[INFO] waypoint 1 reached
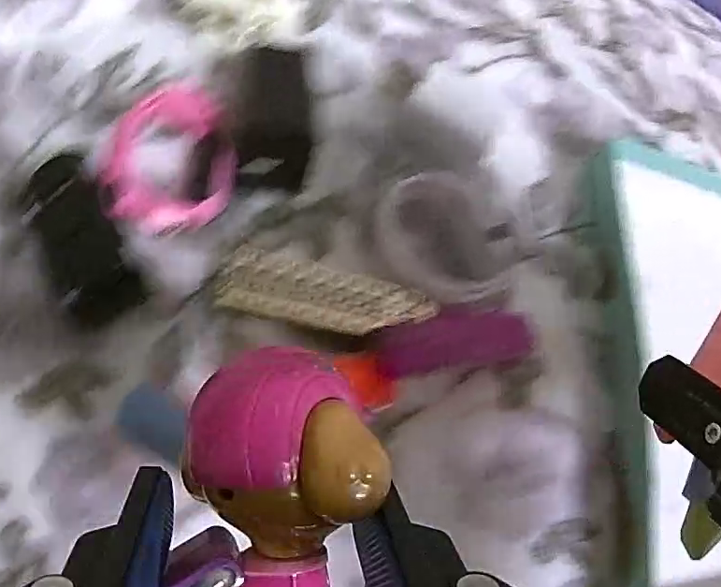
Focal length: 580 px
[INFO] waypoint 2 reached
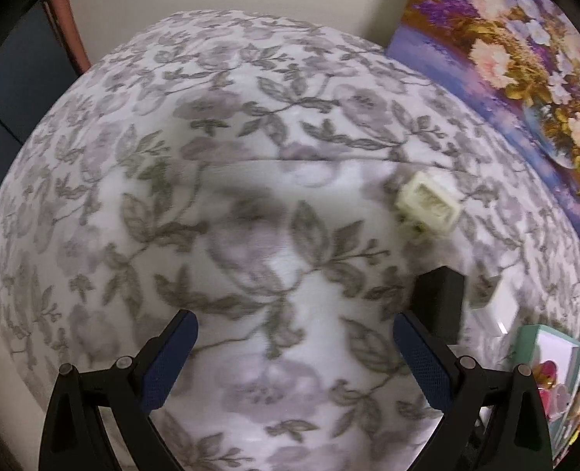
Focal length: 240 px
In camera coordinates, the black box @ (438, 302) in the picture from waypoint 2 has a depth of 12.7 cm.
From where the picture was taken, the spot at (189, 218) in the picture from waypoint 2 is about 16.9 cm away.
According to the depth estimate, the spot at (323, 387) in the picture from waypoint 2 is 14.0 cm from the camera.
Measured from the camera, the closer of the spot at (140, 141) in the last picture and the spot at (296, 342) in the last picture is the spot at (296, 342) in the last picture.
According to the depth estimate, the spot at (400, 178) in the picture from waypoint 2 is 18.8 cm from the camera.
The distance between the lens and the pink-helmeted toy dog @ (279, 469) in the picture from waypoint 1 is 9.2 cm.
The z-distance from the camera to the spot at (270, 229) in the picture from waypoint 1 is 22.6 cm.
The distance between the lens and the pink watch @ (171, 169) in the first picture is 22.5 cm.
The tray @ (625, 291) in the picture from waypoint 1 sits 23.7 cm from the camera.
